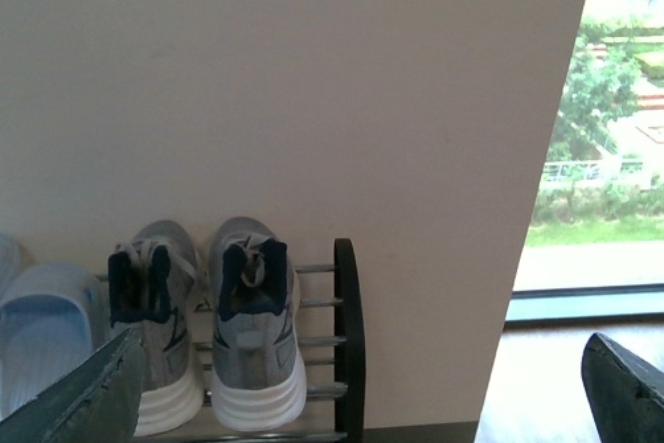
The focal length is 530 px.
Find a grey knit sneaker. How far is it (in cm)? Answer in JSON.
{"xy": [258, 388], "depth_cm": 44.8}
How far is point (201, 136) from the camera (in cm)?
56.1
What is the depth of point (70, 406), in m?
0.076
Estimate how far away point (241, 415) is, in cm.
45.6
